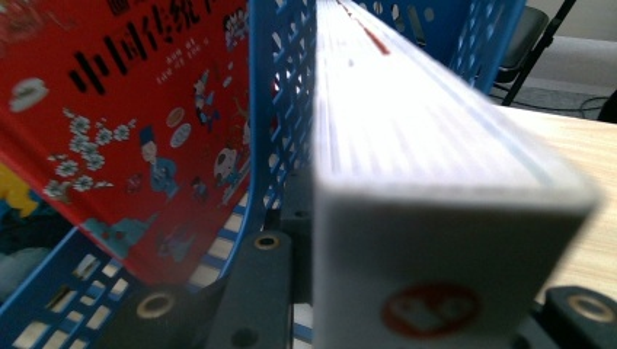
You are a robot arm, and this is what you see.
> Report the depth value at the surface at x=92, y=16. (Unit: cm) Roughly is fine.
Approx. 12 cm
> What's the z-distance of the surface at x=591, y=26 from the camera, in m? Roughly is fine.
Approx. 1.36 m
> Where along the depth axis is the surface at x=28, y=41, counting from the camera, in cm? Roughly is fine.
Approx. 10 cm
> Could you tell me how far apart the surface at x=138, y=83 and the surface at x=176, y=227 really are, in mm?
Approx. 93 mm
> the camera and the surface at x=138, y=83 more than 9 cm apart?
Yes
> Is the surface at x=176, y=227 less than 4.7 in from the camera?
No
